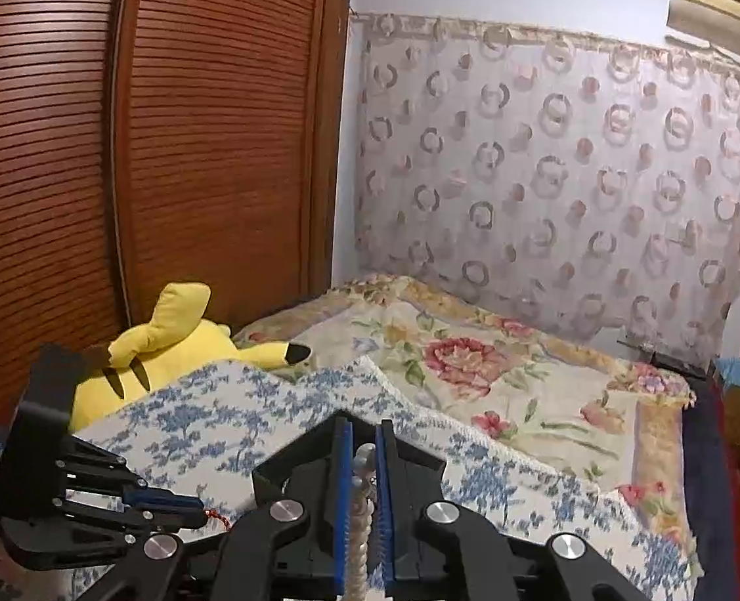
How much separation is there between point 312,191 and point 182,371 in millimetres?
885

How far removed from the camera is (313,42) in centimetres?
115.9

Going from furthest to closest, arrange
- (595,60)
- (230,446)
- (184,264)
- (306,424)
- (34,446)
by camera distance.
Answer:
(595,60)
(184,264)
(306,424)
(230,446)
(34,446)

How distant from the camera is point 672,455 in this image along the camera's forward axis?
2.550 ft

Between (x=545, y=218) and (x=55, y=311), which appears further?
(x=545, y=218)

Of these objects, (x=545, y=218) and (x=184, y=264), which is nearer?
(x=184, y=264)

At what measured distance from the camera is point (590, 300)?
1.868m

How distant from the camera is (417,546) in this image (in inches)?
2.74

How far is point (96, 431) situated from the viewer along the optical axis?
0.398 m

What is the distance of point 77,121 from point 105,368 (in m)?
0.549

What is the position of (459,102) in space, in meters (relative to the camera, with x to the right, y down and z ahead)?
(0.467, -1.046, 1.912)

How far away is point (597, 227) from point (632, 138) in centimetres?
50.1

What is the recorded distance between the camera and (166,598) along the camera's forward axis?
48mm

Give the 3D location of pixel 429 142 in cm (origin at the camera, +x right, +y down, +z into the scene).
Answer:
(32.0, -86.3, 206.5)

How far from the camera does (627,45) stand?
137.1 cm

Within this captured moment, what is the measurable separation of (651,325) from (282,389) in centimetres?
195.5

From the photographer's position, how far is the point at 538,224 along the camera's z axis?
190.7 centimetres

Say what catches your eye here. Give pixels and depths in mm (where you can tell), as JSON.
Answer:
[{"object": "floral bedspread", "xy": [498, 370], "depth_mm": 1142}, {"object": "ring-patterned curtain", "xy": [563, 173]}, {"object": "slatted wooden wardrobe", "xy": [71, 153], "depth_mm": 668}, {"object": "yellow plush toy", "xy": [176, 344], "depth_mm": 728}, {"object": "pearl necklace", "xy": [356, 573]}]
